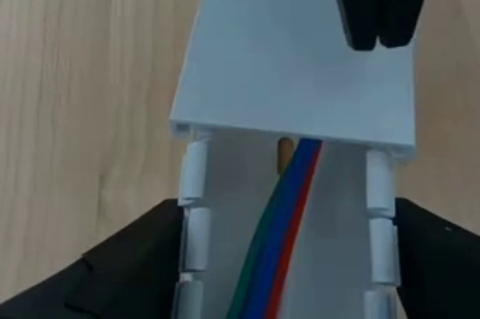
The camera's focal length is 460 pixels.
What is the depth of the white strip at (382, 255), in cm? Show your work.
Physical span ≈ 1.3 cm
Endpoints: (381, 218), (384, 283)
Span in pixels = √((384 - 381)² + (283 - 218)²) = 65 px
Distance from the camera = focal length · physical span / span in pixels = 460 · 1.3 / 65 = 9.2 cm
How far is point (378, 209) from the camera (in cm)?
9.5
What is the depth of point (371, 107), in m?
0.099
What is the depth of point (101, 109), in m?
0.153
